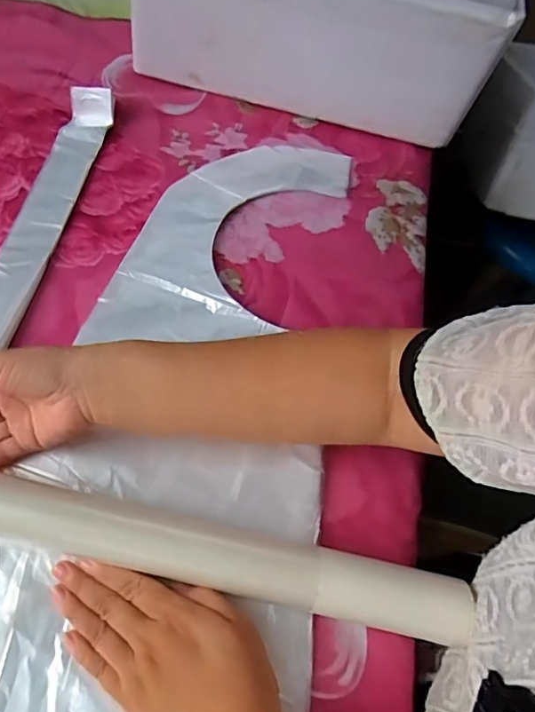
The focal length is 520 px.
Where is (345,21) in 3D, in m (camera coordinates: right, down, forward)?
(0.068, -0.309, 0.483)

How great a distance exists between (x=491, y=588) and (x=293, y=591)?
0.364ft

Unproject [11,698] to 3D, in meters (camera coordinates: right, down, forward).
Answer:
(-0.155, 0.205, 0.302)

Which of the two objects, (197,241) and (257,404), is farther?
(197,241)

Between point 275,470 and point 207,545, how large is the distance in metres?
0.082

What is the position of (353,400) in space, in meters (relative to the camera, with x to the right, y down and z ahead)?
(0.051, 0.027, 0.343)

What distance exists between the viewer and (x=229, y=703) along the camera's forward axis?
0.291 meters

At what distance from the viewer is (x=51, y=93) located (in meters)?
0.562

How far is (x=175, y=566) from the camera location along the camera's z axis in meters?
0.334

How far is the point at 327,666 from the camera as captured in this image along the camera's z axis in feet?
1.161

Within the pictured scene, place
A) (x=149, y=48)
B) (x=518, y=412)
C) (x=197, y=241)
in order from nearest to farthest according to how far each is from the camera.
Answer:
(x=518, y=412), (x=197, y=241), (x=149, y=48)

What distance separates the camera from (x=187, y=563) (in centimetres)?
33.4

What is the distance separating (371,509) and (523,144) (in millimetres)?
513

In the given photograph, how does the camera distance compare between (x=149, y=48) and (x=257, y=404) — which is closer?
(x=257, y=404)

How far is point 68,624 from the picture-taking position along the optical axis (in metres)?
0.324

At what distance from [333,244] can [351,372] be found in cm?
21.5

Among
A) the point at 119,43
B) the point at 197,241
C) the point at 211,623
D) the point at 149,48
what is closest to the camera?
the point at 211,623

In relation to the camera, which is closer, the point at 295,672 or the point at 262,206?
the point at 295,672

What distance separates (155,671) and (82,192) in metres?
0.420

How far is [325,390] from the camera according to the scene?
13.51 inches

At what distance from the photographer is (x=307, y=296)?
1.588 ft

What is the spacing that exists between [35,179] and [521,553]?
19.65 inches

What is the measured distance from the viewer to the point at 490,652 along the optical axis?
1.042ft
